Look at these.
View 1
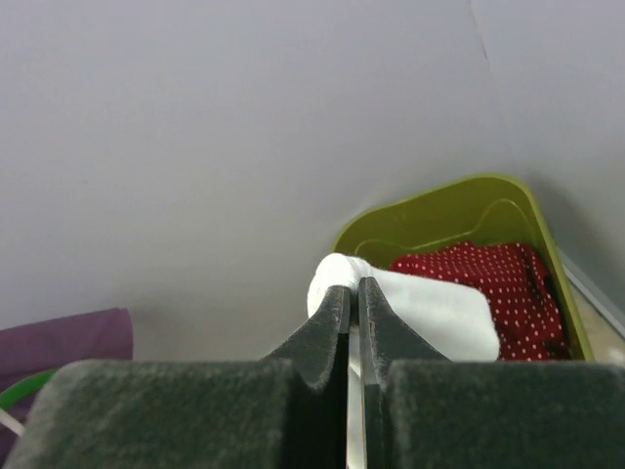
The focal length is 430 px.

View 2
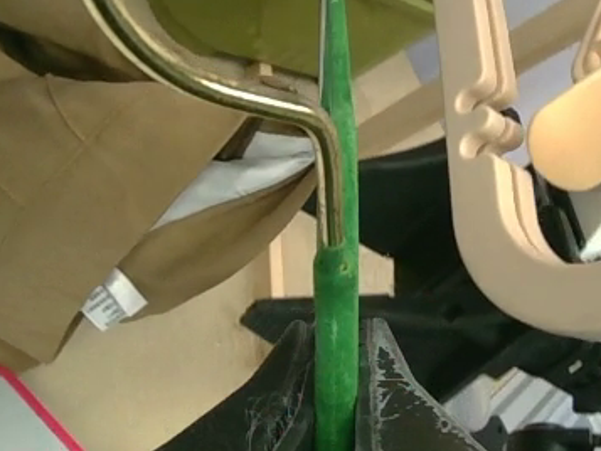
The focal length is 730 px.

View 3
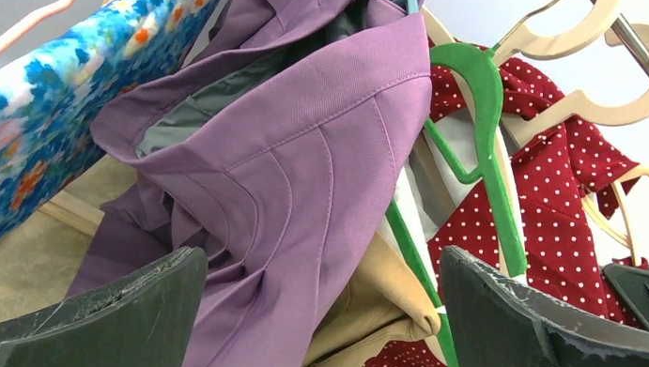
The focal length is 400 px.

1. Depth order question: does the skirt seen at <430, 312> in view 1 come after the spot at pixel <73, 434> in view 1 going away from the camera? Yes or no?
yes
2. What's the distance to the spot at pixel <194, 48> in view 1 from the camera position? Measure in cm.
roughly 42.7 cm
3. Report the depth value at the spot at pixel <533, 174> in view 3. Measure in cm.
roughly 32.0 cm
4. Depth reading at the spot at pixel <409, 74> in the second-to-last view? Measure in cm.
roughly 83.4 cm
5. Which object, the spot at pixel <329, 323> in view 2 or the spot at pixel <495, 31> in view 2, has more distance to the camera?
the spot at pixel <495, 31> in view 2
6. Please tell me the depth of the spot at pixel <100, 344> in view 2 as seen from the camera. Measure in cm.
roughly 49.4 cm
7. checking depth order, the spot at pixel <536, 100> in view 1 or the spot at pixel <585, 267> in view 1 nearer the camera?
the spot at pixel <536, 100> in view 1
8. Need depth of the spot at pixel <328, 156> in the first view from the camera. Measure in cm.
roughly 54.3 cm
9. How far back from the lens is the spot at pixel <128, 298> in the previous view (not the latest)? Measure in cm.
roughly 37.2 cm
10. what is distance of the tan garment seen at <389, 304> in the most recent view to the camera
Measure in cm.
roughly 26.5 cm
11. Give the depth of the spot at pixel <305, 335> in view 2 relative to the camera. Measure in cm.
roughly 12.8 cm
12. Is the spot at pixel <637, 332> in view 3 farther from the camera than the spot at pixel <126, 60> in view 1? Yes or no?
no
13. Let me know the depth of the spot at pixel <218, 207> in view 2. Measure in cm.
roughly 37.7 cm
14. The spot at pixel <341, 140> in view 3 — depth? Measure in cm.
roughly 23.5 cm
